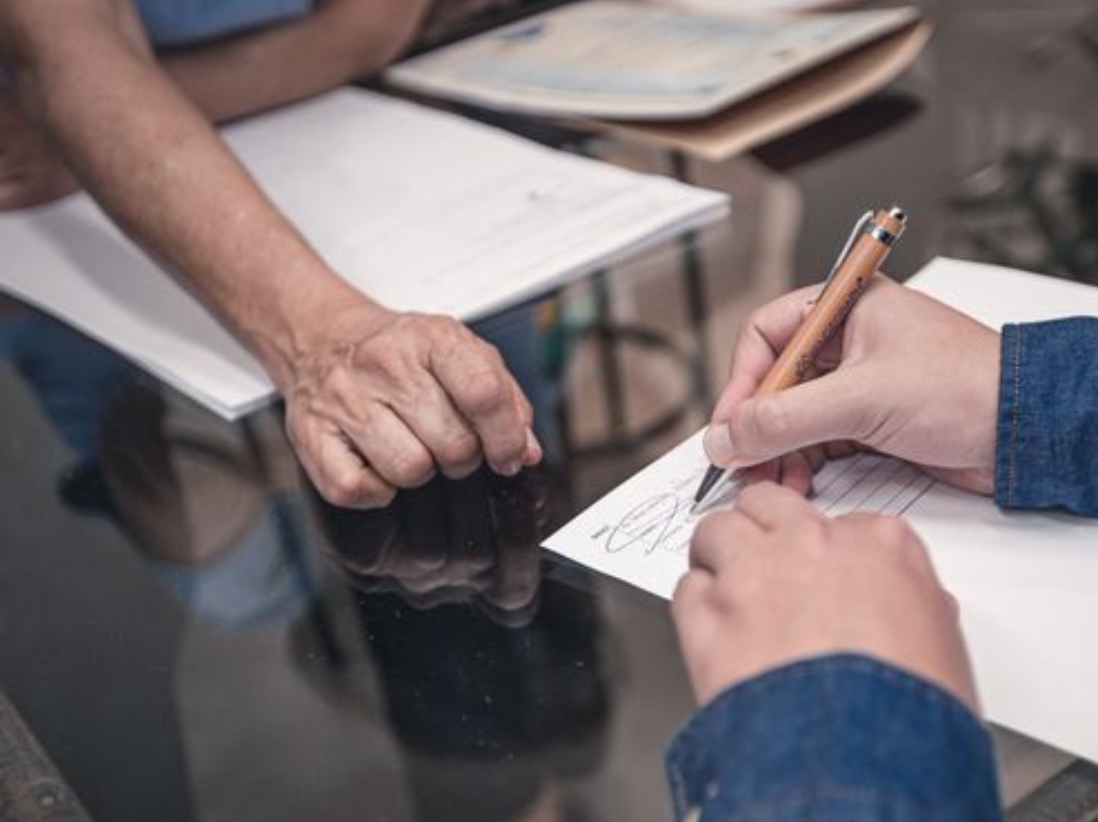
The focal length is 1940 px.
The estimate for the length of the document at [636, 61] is 302 mm.
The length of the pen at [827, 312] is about 138 mm.
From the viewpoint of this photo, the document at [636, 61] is 1114 mm away.
